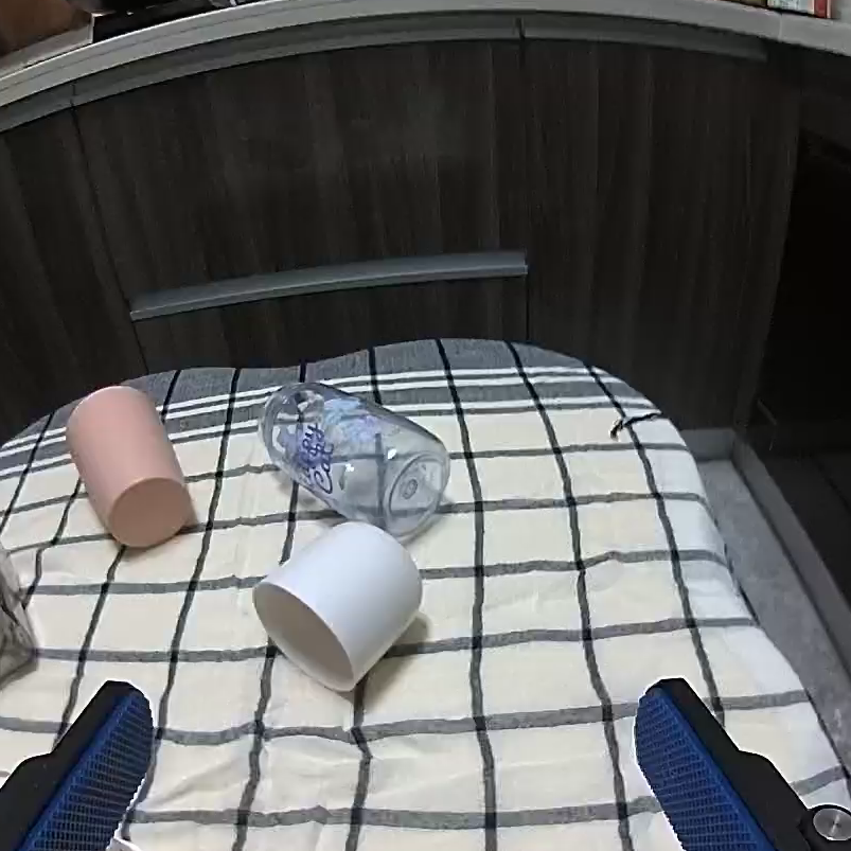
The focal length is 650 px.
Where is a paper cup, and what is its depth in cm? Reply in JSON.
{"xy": [344, 596], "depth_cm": 29.5}
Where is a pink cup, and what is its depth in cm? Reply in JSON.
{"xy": [116, 438], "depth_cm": 40.7}
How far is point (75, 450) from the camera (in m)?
0.421
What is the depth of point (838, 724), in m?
0.580
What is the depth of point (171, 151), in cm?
74.4
